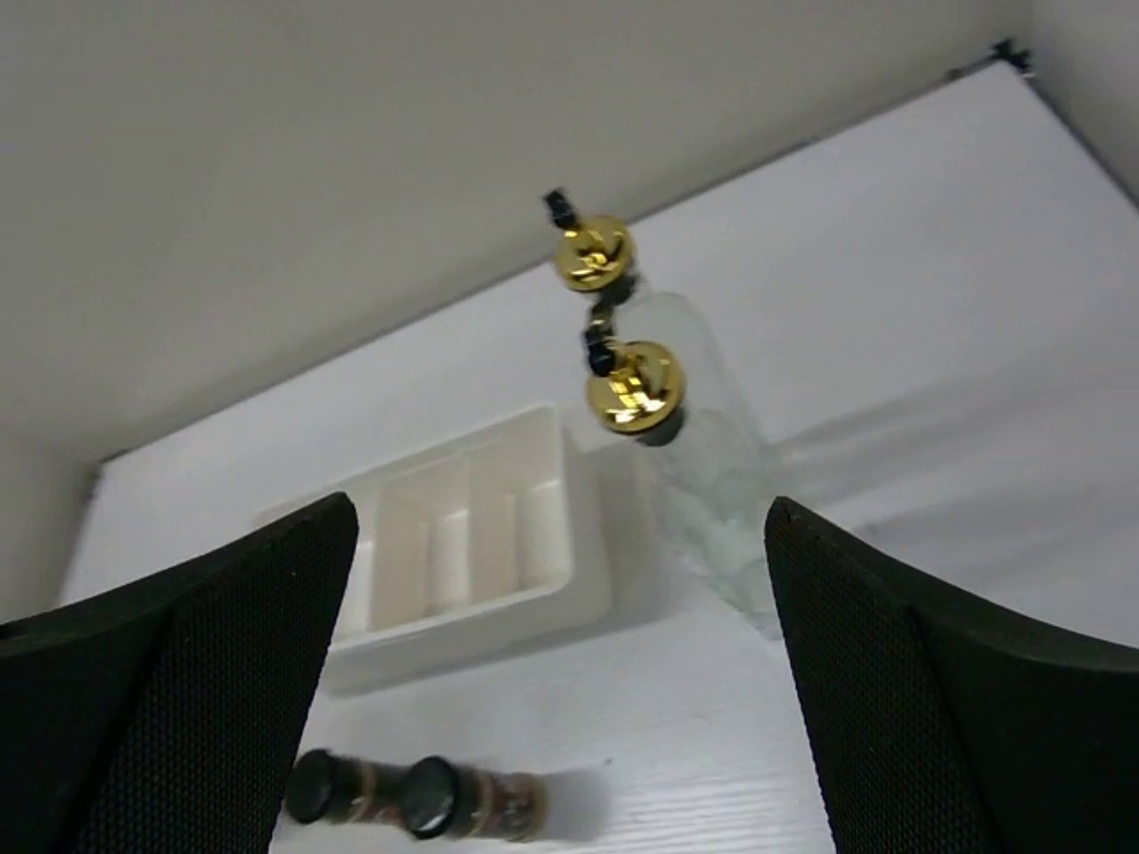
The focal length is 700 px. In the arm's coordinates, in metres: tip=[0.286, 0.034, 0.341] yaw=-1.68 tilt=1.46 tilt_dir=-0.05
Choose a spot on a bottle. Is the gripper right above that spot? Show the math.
Bottle: pixel (662, 390)
Spot straight below the gripper: (840, 739)
Error right in the picture ~ 0.000 m
Error up in the picture ~ 0.076 m
Picture right, in the arm's axes = (cos(yaw), sin(yaw)) = (cos(-1.68), sin(-1.68)) = (-0.109, -0.994)
Picture up, in the arm's axes = (-sin(yaw), cos(yaw)) = (0.994, -0.109)
Move = error right * picture right + error up * picture up = 0.000 * (-0.109, -0.994) + 0.076 * (0.994, -0.109) = (0.076, -0.008) m
Goal = tip + move = (0.286, 0.034) + (0.076, -0.008) = (0.362, 0.026) m
Length of the move = sqrt(0.076**2 + (-0.008)**2) = 0.076 m
Lined up (within 0.02 m)? 0.076 >= 0.02, so no
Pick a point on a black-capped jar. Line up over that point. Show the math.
Black-capped jar: pixel (456, 801)
Spot straight below the gripper: (840, 739)
Error right in the picture ~ -0.185 m
Error up in the picture ~ -0.033 m
Picture right, in the arm's axes = (cos(yaw), sin(yaw)) = (cos(-1.68), sin(-1.68)) = (-0.109, -0.994)
Picture up, in the arm's axes = (-sin(yaw), cos(yaw)) = (0.994, -0.109)
Move = error right * picture right + error up * picture up = -0.185 * (-0.109, -0.994) + (-0.033) * (0.994, -0.109) = (-0.013, 0.187) m
Goal = tip + move = (0.286, 0.034) + (-0.013, 0.187) = (0.273, 0.221) m
Length of the move = sqrt((-0.013)**2 + 0.187**2) = 0.187 m
Lined up to begin with (within 0.02 m)? 0.187 >= 0.02, so no
